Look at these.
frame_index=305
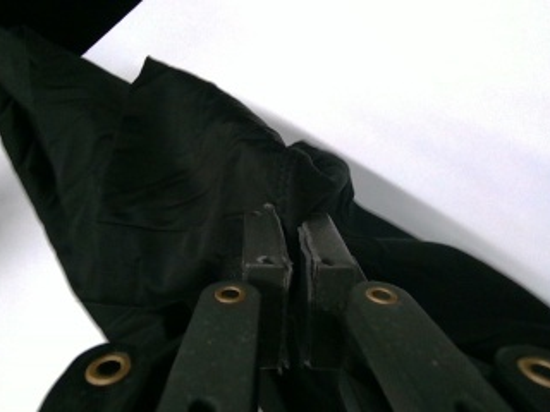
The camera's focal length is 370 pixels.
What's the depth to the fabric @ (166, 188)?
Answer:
Approx. 19.8 cm
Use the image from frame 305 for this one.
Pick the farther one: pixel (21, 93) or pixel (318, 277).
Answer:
Pixel (21, 93)
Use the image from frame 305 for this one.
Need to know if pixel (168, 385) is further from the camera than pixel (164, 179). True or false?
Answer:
False
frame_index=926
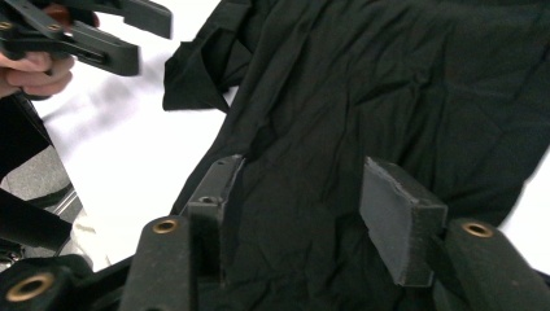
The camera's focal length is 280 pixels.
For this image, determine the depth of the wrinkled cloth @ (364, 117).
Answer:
Approx. 18.8 cm
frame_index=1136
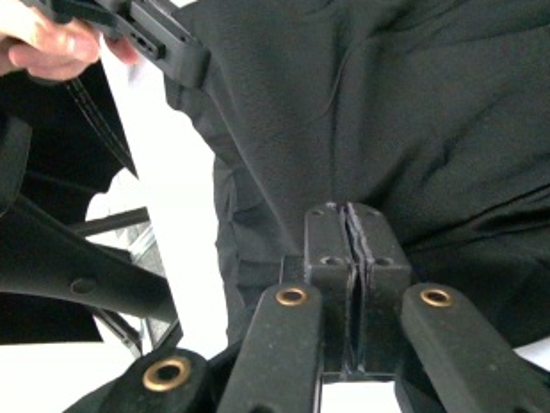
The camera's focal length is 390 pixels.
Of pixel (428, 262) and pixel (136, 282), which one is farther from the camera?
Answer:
Pixel (136, 282)
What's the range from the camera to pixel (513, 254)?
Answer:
Approx. 9.2 cm
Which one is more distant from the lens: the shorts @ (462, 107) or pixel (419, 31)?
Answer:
Pixel (419, 31)
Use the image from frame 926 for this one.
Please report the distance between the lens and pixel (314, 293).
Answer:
Approx. 16.1 cm
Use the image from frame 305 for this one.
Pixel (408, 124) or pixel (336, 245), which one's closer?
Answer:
Pixel (336, 245)
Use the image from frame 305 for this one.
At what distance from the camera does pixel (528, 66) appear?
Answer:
Approx. 24.1 cm
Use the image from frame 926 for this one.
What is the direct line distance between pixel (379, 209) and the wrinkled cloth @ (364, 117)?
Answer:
Approx. 11.3 cm
